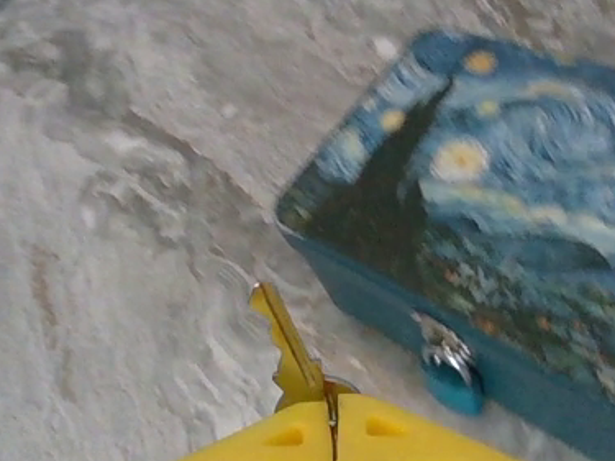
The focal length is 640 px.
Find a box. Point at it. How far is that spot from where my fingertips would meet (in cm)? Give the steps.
Where the fingertips would meet: at (334, 433), depth ≈ 9.3 cm
Box: at (571, 209), depth ≈ 22.7 cm
Ahead = object depth − fingertip depth = 22.7 − 9.3 = 13.4 cm
Right of the fingertips ≈ 8.6 cm
Down from the fingertips ≈ -2.9 cm
Distance = √(ahead² + right² + down²) = √(13.4² + 8.6² + (-2.9)²) = 16.2 cm
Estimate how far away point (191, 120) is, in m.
0.445
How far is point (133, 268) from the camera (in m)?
0.378
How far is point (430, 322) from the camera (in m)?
0.226
